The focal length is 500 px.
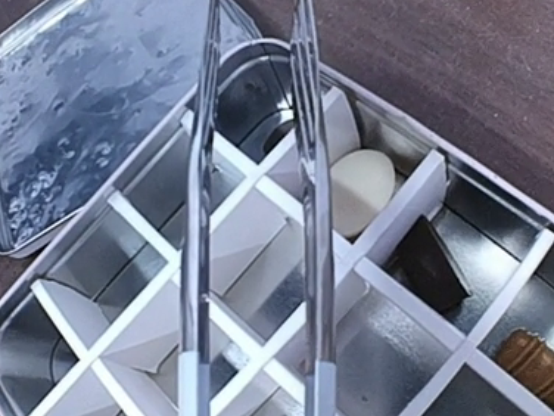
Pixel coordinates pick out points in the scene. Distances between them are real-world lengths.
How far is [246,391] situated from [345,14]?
0.201m

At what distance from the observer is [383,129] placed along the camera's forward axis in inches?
7.12

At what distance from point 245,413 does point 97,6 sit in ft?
0.920

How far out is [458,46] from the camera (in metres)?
0.232

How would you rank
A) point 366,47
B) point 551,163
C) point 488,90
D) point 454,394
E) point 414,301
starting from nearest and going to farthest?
1. point 414,301
2. point 454,394
3. point 551,163
4. point 488,90
5. point 366,47

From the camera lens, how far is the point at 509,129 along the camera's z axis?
21.0 centimetres

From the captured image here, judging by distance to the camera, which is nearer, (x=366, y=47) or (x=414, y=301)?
(x=414, y=301)

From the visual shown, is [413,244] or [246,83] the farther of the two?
[246,83]

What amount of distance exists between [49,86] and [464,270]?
269mm

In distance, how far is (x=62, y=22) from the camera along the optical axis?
0.317 metres

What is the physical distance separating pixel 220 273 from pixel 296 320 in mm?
50

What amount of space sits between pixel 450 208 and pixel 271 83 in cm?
9.1

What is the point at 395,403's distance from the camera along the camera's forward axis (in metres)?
0.180

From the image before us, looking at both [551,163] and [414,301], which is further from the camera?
[551,163]

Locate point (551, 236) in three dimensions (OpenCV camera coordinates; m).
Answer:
(0.087, 0.010, 0.141)

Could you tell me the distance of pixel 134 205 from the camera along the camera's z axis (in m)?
0.196

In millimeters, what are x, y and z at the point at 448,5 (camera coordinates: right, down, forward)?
(93, -107, 243)

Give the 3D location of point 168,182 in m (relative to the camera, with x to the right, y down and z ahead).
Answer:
(-0.044, -0.011, 0.202)

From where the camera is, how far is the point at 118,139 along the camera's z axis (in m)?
0.263

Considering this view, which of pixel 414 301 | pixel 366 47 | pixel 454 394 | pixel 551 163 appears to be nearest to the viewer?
pixel 414 301

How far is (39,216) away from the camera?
10.12 inches

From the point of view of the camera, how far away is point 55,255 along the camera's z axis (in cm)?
18.3

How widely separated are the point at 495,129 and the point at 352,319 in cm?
10.7
